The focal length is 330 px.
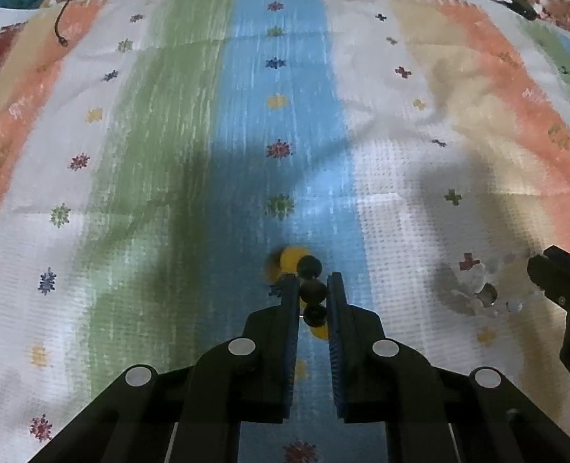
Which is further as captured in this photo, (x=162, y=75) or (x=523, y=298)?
(x=162, y=75)

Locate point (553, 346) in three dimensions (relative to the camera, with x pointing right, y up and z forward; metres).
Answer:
(0.216, -0.101, 0.196)

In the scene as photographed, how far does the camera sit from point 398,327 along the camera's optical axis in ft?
0.694

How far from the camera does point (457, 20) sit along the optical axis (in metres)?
0.382

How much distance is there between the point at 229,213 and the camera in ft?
0.809

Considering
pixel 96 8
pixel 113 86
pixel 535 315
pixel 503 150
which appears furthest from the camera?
pixel 96 8

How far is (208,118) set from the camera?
0.286 meters

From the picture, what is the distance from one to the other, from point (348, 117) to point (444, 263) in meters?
0.154

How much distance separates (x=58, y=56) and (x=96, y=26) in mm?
73

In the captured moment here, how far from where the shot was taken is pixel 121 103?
29.3 centimetres

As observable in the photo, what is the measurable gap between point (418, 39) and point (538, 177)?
23.1 cm

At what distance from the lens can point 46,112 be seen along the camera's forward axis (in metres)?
0.290

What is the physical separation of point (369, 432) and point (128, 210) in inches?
9.37

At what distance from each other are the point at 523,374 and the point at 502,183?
0.171 meters

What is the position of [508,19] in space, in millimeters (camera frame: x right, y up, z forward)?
(399, 377, 408)

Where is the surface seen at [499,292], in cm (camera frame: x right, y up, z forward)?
(16.5, -5.1, 21.8)

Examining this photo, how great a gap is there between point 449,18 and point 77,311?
579 mm

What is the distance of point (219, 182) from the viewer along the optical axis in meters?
0.258

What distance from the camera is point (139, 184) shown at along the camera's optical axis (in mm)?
255

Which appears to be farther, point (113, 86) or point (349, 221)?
point (113, 86)

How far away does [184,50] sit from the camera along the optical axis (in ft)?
1.073

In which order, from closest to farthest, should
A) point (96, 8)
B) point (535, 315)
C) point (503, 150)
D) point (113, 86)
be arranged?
point (535, 315) → point (503, 150) → point (113, 86) → point (96, 8)
